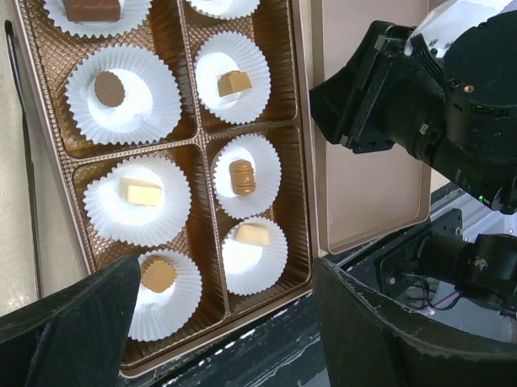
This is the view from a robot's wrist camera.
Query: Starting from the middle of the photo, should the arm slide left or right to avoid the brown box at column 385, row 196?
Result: left
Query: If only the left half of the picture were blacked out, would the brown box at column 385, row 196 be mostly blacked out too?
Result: no
